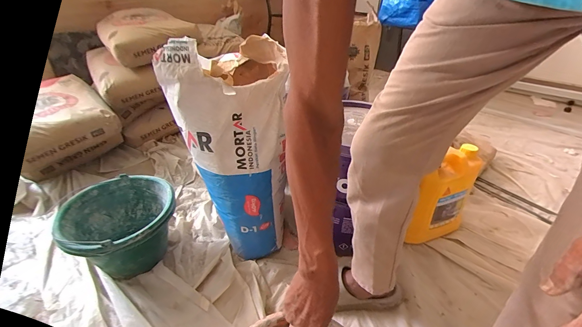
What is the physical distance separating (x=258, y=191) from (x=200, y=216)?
0.33 meters

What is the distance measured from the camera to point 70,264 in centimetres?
75.3

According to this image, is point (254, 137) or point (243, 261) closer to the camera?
point (254, 137)

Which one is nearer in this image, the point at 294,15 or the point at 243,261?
the point at 294,15

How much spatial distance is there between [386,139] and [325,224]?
0.15 metres

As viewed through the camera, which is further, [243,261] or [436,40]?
[243,261]

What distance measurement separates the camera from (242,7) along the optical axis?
2115mm

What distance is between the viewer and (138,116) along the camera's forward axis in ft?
4.16

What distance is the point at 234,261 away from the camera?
805 millimetres

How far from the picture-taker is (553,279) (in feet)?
0.90

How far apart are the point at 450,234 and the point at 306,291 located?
2.243 ft

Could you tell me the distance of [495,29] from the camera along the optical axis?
33.9 centimetres

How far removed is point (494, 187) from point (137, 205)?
1.26 meters

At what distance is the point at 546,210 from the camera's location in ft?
3.23

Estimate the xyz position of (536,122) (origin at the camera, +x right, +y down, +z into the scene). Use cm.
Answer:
(132.9, -22.3, 153.7)

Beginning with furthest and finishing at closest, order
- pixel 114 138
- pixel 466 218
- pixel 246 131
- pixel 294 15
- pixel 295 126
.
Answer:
pixel 114 138 → pixel 466 218 → pixel 246 131 → pixel 295 126 → pixel 294 15

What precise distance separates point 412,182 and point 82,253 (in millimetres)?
688

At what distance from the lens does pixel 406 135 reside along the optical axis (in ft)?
1.35

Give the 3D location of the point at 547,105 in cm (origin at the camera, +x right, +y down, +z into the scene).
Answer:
(156.9, -35.4, 174.1)

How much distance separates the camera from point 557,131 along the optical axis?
1.45 metres

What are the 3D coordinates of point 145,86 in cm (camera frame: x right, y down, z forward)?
(-67.5, -35.6, 131.6)

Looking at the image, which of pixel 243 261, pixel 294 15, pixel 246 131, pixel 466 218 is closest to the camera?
pixel 294 15

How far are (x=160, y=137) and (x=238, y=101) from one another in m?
0.88
